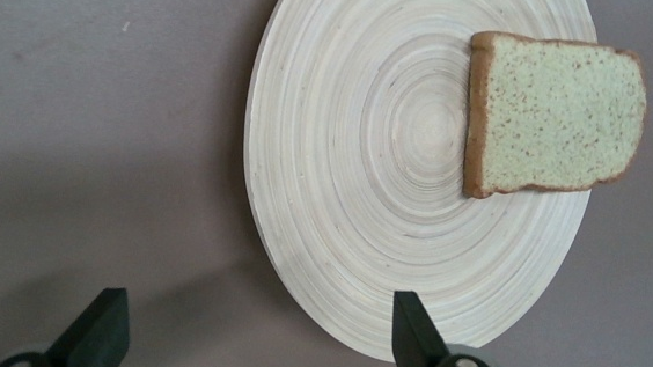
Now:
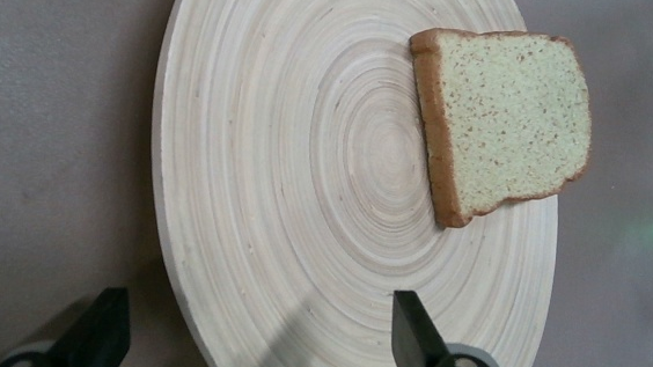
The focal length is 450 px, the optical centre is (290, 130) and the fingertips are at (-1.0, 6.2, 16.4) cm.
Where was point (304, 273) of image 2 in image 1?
[338, 201]
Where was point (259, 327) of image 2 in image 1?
[298, 226]
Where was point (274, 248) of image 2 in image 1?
[319, 179]
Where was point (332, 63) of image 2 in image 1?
[395, 50]
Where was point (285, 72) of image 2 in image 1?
[352, 55]
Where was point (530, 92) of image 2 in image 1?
[579, 97]
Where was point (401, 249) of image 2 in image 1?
[424, 204]
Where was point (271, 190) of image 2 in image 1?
[325, 140]
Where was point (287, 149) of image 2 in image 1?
[343, 112]
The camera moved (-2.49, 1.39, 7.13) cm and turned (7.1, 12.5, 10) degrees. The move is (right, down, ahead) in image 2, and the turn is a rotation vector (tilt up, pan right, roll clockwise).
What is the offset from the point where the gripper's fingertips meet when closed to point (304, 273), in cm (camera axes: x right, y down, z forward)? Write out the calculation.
In image 1: (338, 201)
Lens distortion: small
Corrected for the turn = (338, 201) rotated by (-7.1, -12.5, -10) degrees = (257, 258)
Parallax in x = 257 − 304 = -47 px
Pixels from centre = 257 − 290 = -33 px
Depth = (focal length × move right − pixels from centre × move ahead) / parallax = (450 × (-2.49) − (-33) × 7.13) / (-47) = (-1120.5 − (-235.29)) / (-47) = -885.21 / (-47) = 18.8 cm
Right of the camera = (x − centre x) × depth / focal length = (304 − 290) × 18.8 / 450 = 0.6 cm
Down from the camera = (y − centre y) × depth / focal length = (273 − 130) × 18.8 / 450 = 6.0 cm
Offset = (right, down, depth) − fingertips = (0.6, 6.0, 18.8) − (-1.0, 6.2, 16.4) = (1.6, -0.2, 2.4) cm
Between the fingers? no
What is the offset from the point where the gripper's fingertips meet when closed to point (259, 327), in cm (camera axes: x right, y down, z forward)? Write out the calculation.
In image 1: (298, 226)
Lens distortion: small
Corrected for the turn = (298, 226) rotated by (-7.1, -12.5, -10) degrees = (220, 294)
Parallax in x = 220 − 259 = -39 px
Pixels from centre = 220 − 290 = -70 px
Depth = (focal length × move right − pixels from centre × move ahead) / parallax = (450 × (-2.49) − (-70) × 7.13) / (-39) = (-1120.5 − (-499.1)) / (-39) = -621.4 / (-39) = 15.9 cm
Right of the camera = (x − centre x) × depth / focal length = (259 − 290) × 15.9 / 450 = -1.1 cm
Down from the camera = (y − centre y) × depth / focal length = (327 − 130) × 15.9 / 450 = 7.0 cm
Offset = (right, down, depth) − fingertips = (-1.1, 7.0, 15.9) − (-1.0, 6.2, 16.4) = (-0.1, 0.8, -0.5) cm
Between the fingers? yes
